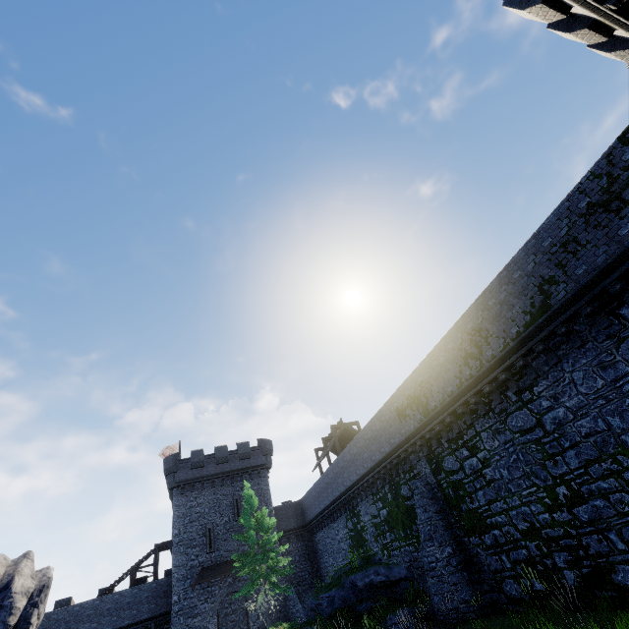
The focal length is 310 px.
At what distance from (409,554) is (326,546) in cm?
1532

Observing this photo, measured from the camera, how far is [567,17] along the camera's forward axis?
464 inches

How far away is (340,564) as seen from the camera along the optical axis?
92.9 feet

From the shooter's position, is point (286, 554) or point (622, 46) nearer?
point (622, 46)

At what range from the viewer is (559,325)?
1078 centimetres

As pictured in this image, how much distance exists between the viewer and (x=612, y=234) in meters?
9.29

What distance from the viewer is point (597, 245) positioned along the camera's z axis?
31.7ft

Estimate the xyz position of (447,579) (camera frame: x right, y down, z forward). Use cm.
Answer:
(614, 1221, 1449)

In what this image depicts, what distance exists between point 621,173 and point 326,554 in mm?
36466

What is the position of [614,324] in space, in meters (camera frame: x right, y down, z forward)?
(9.25, 0.32, 9.69)

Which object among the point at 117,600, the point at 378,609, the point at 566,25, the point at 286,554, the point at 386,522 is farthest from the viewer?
the point at 286,554

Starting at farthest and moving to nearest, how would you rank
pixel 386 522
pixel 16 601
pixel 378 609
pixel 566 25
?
pixel 386 522
pixel 378 609
pixel 566 25
pixel 16 601

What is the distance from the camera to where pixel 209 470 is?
113 ft

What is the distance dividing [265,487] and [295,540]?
6.63 metres

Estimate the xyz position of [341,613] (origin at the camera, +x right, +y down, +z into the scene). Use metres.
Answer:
(1.40, 15.52, 16.31)

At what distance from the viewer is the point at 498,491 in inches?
531

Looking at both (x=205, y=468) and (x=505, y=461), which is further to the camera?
(x=205, y=468)

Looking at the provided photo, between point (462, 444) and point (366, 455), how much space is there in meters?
9.14

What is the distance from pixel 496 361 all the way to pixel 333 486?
21.1m

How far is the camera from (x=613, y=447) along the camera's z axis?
385 inches

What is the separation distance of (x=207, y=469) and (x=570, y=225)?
37040mm

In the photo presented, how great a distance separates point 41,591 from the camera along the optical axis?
35.5 feet

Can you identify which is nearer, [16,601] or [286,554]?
[16,601]
